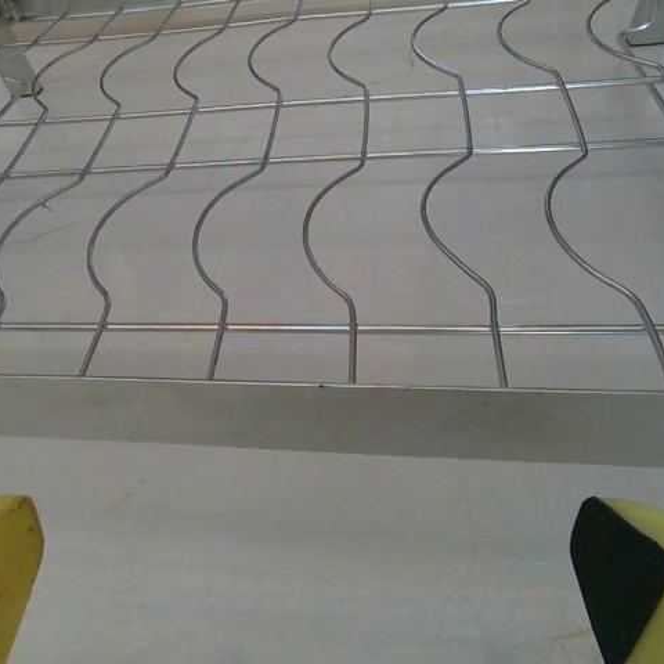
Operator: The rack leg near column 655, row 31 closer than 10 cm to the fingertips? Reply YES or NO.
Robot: NO
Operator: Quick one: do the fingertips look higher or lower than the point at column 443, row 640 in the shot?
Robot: higher
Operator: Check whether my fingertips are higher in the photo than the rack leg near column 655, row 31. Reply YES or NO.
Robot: NO
